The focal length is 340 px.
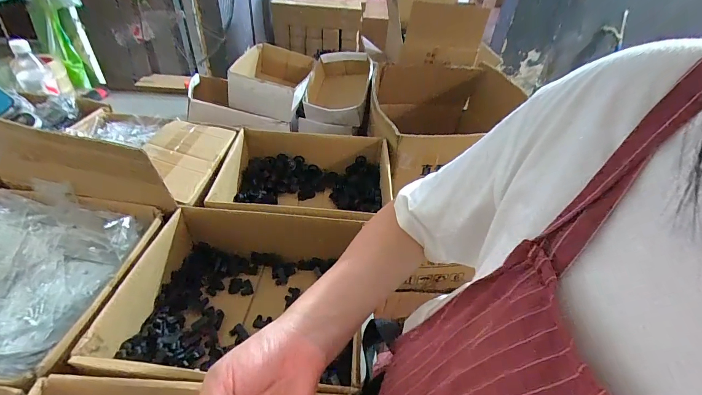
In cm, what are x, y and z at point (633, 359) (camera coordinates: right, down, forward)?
(12.8, 7.3, 15.6)

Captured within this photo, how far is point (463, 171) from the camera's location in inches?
12.23

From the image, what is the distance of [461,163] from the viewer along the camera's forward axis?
0.318m

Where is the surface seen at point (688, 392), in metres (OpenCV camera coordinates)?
(0.136, 0.079, 0.139)

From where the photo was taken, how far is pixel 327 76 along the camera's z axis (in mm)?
1011

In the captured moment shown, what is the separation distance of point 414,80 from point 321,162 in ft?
1.581

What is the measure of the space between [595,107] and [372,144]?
0.557 meters

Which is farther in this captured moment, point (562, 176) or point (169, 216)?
point (169, 216)

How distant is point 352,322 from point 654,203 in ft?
0.773

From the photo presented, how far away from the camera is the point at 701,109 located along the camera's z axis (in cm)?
16.4

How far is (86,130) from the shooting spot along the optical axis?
720 mm

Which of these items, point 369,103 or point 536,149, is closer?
point 536,149

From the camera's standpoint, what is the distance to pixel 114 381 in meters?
0.345

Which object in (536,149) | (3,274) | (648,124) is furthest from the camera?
(3,274)

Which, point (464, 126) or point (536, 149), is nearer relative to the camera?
point (536, 149)

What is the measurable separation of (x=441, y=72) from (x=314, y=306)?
88.6cm

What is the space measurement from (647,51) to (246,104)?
0.788 meters

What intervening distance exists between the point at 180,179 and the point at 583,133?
0.567 m

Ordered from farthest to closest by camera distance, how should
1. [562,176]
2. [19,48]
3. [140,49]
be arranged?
[140,49]
[19,48]
[562,176]

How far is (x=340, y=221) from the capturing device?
0.536 metres

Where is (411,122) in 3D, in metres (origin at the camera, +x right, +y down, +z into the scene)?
(0.206, -0.256, 1.174)

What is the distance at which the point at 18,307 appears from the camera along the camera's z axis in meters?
0.404

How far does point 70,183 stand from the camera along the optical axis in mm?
532
